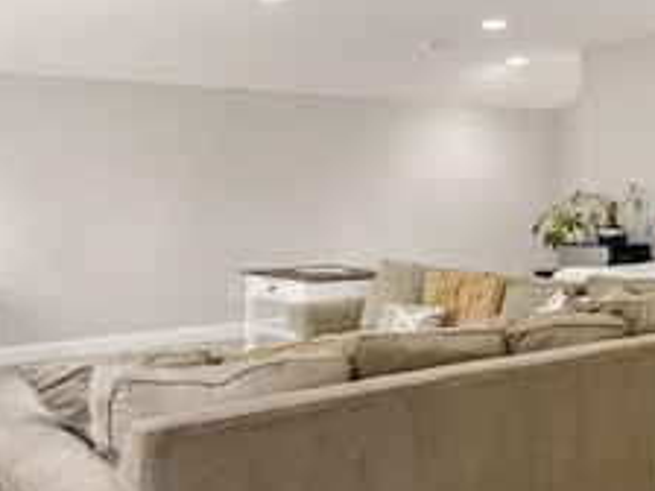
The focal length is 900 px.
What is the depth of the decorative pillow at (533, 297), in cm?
398.2
